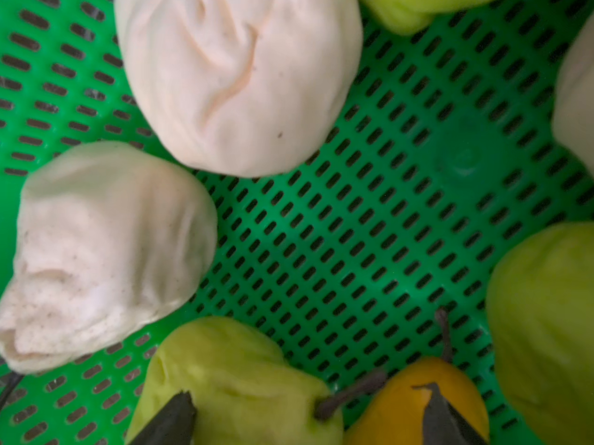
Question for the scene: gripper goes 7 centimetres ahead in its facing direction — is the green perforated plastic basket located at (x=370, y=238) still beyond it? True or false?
false
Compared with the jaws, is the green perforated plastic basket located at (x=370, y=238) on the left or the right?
right
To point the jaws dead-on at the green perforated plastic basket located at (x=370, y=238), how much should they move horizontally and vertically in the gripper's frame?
right by 2.6 centimetres / up by 2.5 centimetres
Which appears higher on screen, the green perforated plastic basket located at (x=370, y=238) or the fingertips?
the green perforated plastic basket located at (x=370, y=238)
